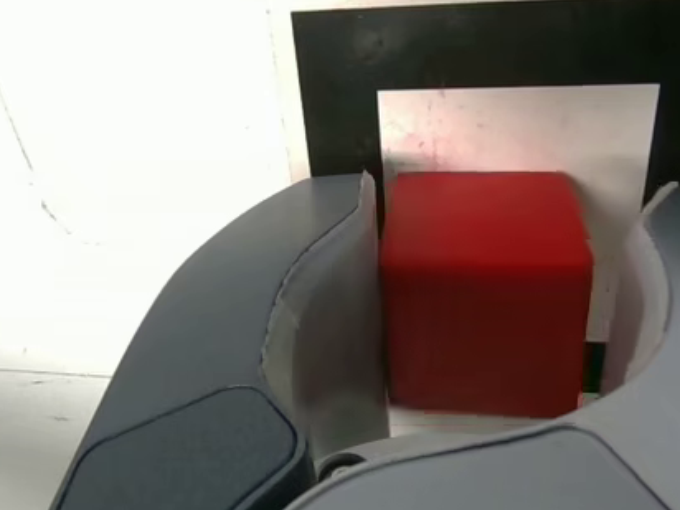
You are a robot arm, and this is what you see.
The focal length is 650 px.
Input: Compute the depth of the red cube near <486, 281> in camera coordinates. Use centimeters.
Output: Approx. 11.7 centimeters
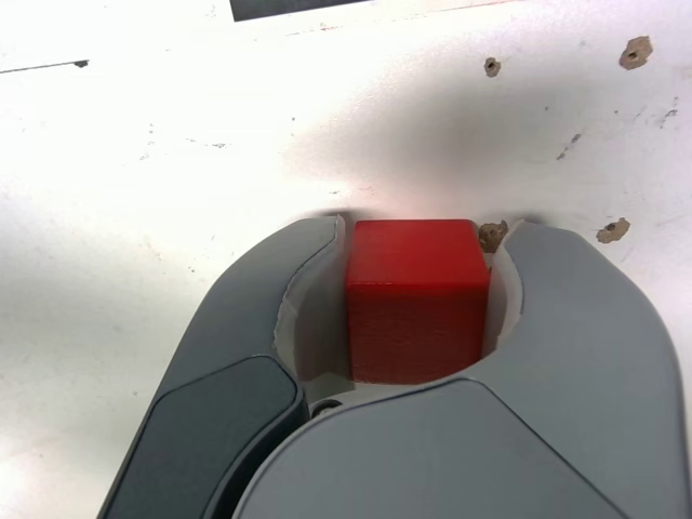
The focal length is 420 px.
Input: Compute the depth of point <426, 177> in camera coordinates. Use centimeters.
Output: Approx. 14.0 centimeters
